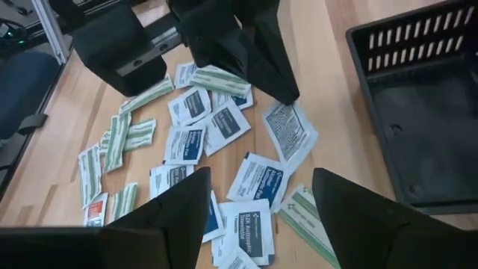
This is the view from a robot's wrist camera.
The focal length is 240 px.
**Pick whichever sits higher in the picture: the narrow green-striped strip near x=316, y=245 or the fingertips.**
the fingertips

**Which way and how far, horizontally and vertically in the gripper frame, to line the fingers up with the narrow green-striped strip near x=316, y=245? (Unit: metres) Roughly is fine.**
0.05 to the right; 0.09 down

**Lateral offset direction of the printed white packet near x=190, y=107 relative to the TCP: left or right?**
left

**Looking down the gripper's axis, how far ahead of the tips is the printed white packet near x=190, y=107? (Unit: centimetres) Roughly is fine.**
20

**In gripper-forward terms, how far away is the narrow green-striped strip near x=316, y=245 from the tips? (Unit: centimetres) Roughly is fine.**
5

